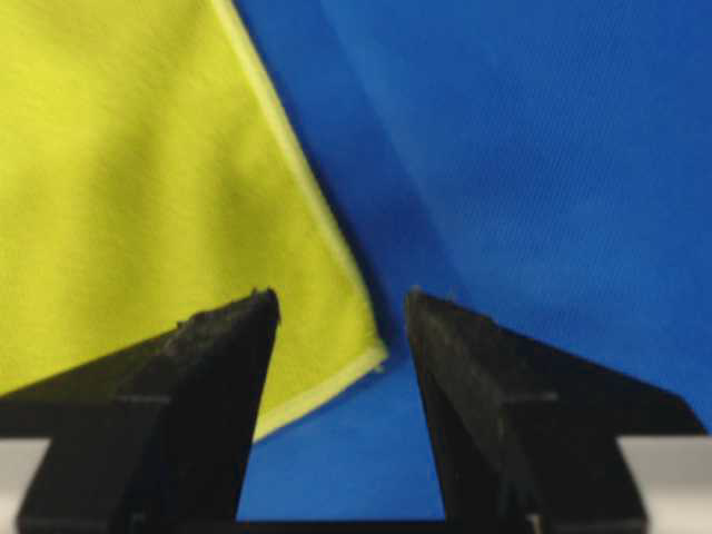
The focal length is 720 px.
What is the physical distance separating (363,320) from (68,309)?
0.294 feet

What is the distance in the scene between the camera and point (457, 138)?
23.5cm

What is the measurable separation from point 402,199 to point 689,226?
92 millimetres

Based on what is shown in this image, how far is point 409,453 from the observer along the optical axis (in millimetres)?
223

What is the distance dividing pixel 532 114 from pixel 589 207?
0.036 m

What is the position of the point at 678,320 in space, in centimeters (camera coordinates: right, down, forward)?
(10.1, 1.4, 22.4)

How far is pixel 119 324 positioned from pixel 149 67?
0.083 meters

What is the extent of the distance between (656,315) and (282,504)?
0.425 ft

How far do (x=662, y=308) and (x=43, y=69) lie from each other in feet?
0.688

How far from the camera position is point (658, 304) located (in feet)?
0.740

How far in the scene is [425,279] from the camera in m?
0.228

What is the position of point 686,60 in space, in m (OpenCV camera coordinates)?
(0.113, -0.073, 0.242)

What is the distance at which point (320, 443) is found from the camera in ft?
0.733

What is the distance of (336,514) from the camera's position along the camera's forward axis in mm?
220

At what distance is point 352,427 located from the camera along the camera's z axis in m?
0.224

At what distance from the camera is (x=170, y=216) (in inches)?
8.81

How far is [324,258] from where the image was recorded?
0.744ft

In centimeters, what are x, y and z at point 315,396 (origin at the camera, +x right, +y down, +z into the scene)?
(-1.1, 3.6, 22.0)
